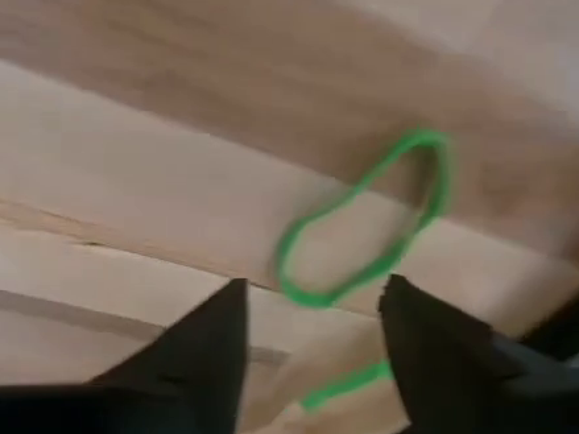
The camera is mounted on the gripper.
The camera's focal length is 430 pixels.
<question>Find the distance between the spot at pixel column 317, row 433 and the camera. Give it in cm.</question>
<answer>22.9</answer>
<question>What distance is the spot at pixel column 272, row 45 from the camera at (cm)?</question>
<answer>10.2</answer>
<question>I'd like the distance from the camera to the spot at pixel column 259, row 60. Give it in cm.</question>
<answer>10.4</answer>
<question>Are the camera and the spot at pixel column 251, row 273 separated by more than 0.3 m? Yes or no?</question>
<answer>No</answer>
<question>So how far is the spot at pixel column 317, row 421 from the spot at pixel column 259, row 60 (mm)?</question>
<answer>185</answer>
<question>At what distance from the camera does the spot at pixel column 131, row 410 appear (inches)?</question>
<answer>1.6</answer>
